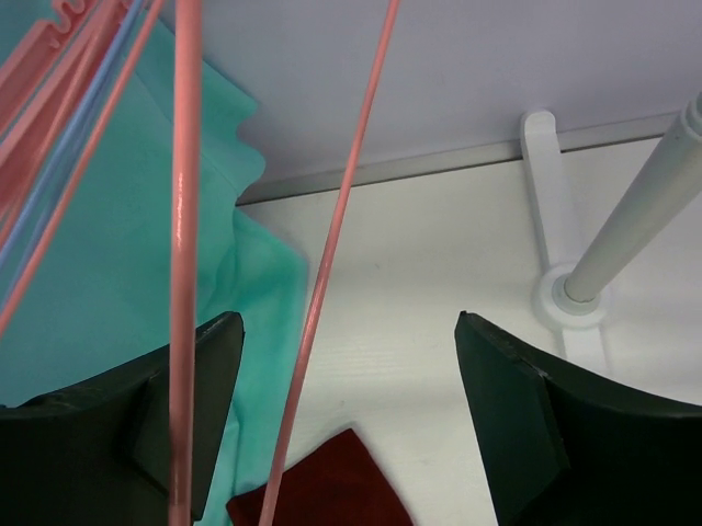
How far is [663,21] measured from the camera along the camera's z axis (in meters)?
0.328

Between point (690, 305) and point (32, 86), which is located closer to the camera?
point (32, 86)

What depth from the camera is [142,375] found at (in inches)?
3.53

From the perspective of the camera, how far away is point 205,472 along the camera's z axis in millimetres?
113

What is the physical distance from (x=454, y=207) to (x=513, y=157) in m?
0.085

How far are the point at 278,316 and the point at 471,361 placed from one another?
0.304 metres

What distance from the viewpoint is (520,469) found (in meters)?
0.093

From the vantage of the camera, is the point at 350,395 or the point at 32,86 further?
the point at 350,395

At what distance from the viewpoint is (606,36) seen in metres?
0.338

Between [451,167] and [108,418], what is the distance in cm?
42.6

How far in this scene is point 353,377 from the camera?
39.0cm

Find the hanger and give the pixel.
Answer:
(327, 274)

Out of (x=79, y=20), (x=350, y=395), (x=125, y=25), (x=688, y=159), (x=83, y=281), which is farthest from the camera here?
(x=350, y=395)

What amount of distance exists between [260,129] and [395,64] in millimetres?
142

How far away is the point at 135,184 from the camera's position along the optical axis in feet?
0.970

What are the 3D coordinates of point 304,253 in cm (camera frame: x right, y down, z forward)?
(-4.4, -0.8, 44.3)

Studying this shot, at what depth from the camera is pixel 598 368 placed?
0.337m

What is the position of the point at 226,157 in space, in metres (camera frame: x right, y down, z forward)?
(-0.096, -0.083, 0.343)
